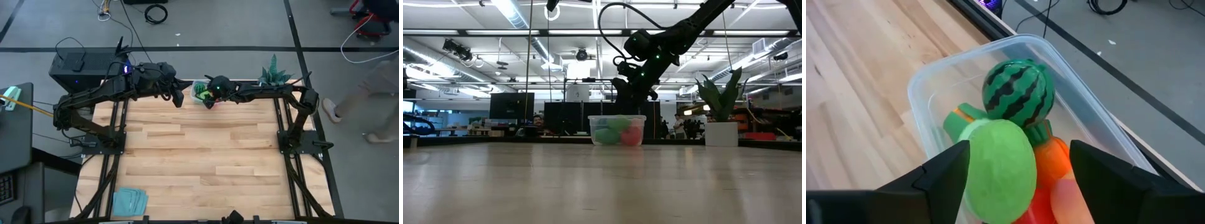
Input: left or right of the gripper, the orange carrot located at <1051, 158>? Tell me briefly.
Output: Going by the photo, right.
Input: Tell me how much farther the gripper must advance to line up with the orange carrot located at <1051, 158>. Roughly is fine. Tell me briefly.
Output: The orange carrot located at <1051, 158>: 5 centimetres.
